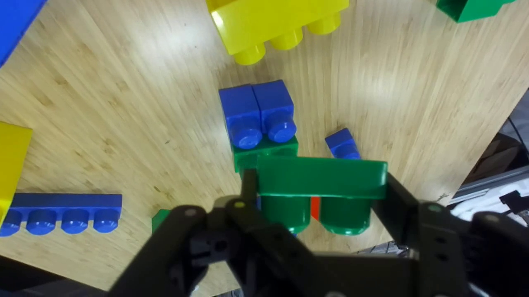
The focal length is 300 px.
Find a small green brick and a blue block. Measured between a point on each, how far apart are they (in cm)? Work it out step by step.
Small green brick: pixel (269, 147), depth ≈ 28.0 cm
Blue block: pixel (274, 100), depth ≈ 27.7 cm
Gap in the image plane ≈ 4.4 cm
Depth gap = 28.0 - 27.7 = 0.3 cm
Total distance = sqrt(gap in the image plane^2 + depth gap^2) = sqrt(4.4^2 + 0.3^2) = 4.4 cm
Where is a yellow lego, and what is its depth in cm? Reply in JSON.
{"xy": [254, 22], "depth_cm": 20.8}
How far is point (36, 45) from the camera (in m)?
0.215
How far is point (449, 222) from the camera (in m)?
0.114
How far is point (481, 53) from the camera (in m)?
0.336
